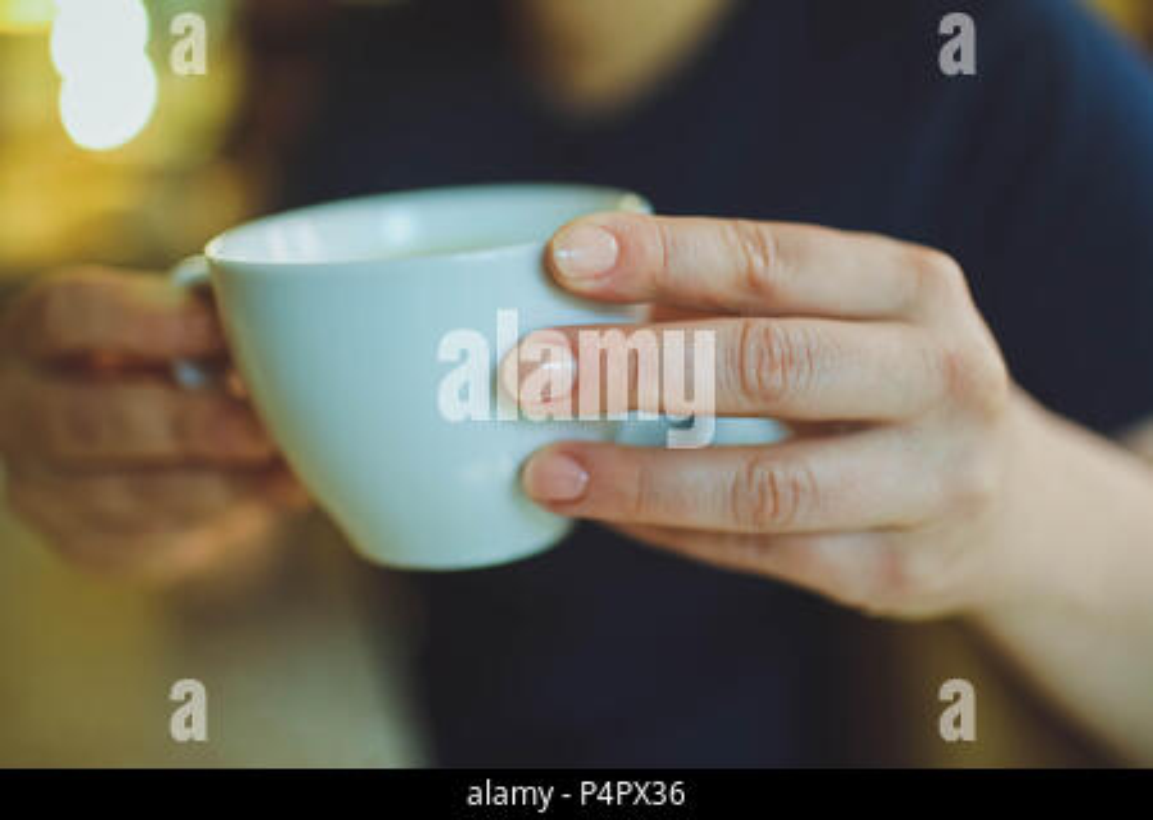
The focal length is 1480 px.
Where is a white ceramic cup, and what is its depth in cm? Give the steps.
Pixel: (388, 365)
Endpoints: (362, 201), (454, 565)
Size in pixels = √((454 - 362)² + (565 - 201)²) = 375 px
Real size ≈ 7.7 cm
Distance from the camera = focal length × real size / size in pixels = 1480 × 7.7 / 375 = 30.4 cm
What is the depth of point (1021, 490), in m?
0.357
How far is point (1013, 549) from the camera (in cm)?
36.6
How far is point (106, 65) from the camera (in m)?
0.420
